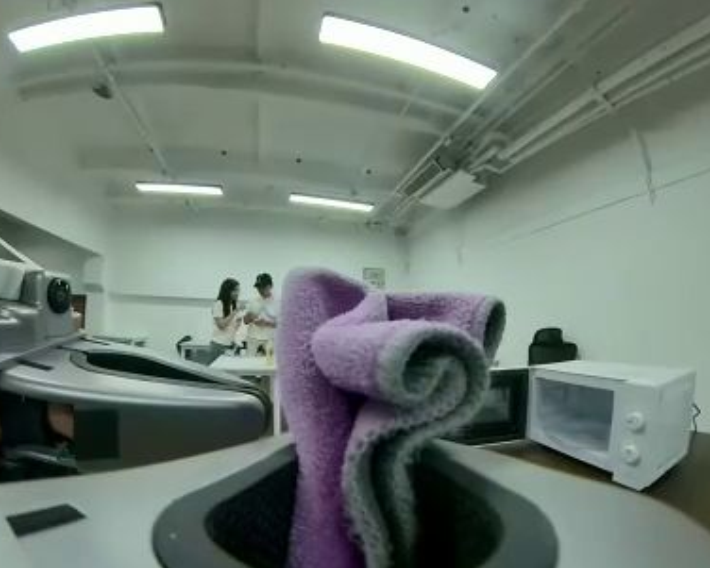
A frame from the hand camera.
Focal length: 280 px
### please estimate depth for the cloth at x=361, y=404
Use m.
0.07 m.

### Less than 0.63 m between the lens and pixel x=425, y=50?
No.

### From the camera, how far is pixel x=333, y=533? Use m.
0.07 m.

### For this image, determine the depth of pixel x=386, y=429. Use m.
0.06 m.

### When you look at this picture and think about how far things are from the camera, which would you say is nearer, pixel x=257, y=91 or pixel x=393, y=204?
Pixel x=257, y=91.

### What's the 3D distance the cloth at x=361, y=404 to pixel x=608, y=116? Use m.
3.25 m.

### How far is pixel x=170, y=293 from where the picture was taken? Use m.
4.50 m.

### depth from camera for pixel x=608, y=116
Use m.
1.83 m.

